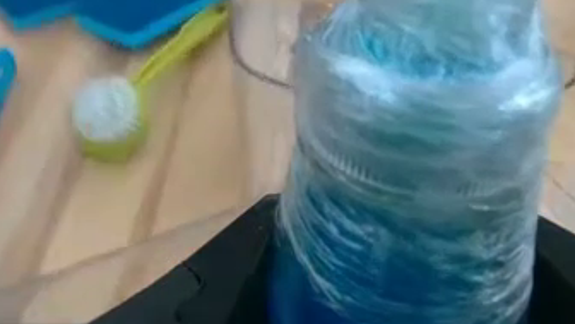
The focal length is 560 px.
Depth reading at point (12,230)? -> 0.252 m
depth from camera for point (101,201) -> 0.268 m
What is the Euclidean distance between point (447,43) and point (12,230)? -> 0.239 m
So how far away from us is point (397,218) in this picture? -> 0.067 m
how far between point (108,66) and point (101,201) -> 0.097 m
